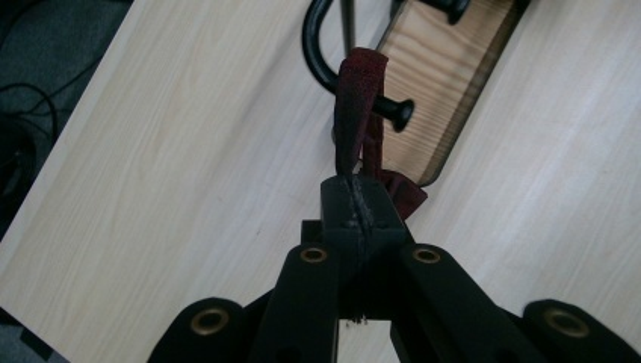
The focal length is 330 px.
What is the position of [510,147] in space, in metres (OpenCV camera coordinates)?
(0.170, -0.031, 0.292)

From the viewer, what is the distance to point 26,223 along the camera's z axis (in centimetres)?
36.7

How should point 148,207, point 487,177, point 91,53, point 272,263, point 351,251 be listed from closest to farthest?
point 351,251 < point 487,177 < point 272,263 < point 148,207 < point 91,53

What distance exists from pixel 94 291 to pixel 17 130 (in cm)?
116.2

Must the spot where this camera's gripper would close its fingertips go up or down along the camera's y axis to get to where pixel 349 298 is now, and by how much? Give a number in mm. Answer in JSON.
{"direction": "down", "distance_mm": 22}

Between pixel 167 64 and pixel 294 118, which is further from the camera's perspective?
pixel 167 64

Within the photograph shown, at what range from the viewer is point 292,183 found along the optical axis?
1.051 feet

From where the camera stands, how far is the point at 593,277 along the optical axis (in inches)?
10.86

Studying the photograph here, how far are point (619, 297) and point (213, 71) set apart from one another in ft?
1.387

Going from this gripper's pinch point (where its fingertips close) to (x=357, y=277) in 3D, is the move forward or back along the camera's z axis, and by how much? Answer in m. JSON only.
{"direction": "back", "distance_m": 0.030}

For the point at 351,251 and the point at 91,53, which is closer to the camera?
the point at 351,251

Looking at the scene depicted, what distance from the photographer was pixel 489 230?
291 millimetres

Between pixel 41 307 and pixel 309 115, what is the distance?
14.19 inches

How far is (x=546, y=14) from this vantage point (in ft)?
0.968

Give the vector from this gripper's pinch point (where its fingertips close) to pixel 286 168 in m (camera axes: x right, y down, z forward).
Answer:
(-0.043, -0.020, 0.208)

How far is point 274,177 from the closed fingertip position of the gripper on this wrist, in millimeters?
217

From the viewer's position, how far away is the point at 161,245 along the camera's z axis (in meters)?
0.338

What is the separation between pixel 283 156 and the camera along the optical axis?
1.061ft

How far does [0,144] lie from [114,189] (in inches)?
44.04

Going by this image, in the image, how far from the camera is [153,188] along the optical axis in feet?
1.125

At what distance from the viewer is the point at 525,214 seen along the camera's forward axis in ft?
0.941

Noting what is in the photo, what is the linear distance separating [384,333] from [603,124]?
0.265 metres

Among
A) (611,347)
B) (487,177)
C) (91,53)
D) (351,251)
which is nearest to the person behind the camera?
(611,347)

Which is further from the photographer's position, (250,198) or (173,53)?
(173,53)

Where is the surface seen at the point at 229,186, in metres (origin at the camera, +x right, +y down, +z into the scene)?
(-0.092, 0.005, 0.330)

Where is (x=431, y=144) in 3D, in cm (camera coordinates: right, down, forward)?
(10.0, -3.4, 29.6)

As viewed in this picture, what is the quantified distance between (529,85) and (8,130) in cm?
149.9
